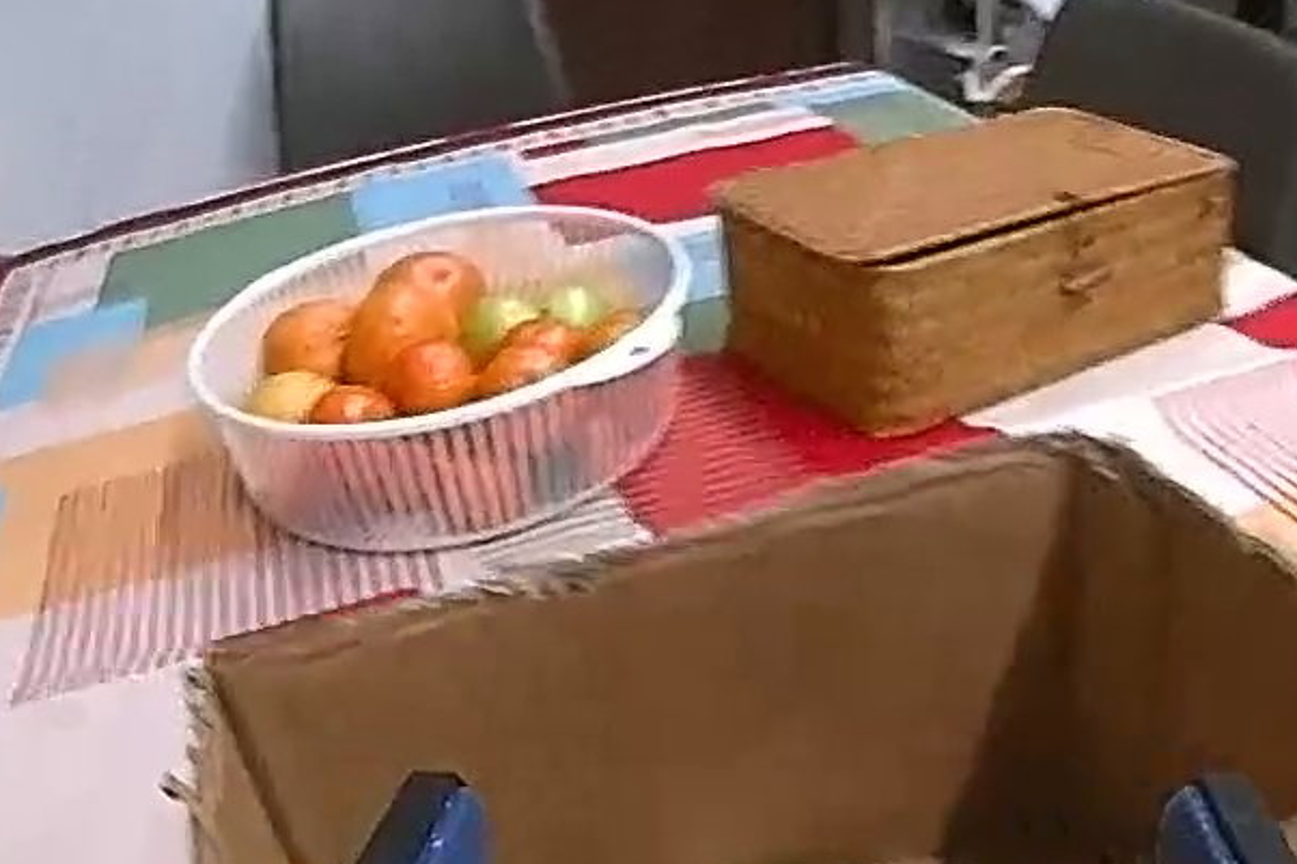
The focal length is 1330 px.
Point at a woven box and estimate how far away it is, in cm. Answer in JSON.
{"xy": [918, 283], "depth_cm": 60.4}
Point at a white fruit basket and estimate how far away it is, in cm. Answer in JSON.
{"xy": [522, 457], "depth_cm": 56.6}
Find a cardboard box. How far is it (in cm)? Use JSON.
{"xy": [977, 662], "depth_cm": 35.9}
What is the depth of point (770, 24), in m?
2.555
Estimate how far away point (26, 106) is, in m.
1.649
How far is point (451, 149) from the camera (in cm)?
113.9
